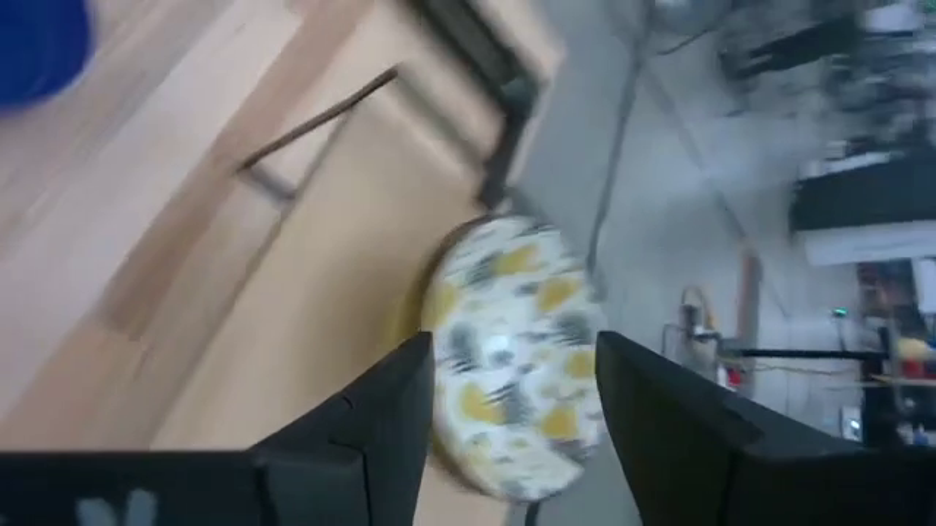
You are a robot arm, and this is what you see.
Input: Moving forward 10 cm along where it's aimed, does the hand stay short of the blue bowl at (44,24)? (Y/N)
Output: Y
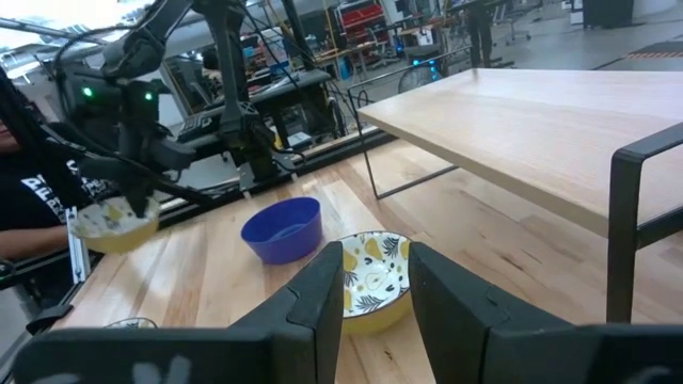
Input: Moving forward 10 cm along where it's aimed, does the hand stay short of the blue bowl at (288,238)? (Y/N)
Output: Y
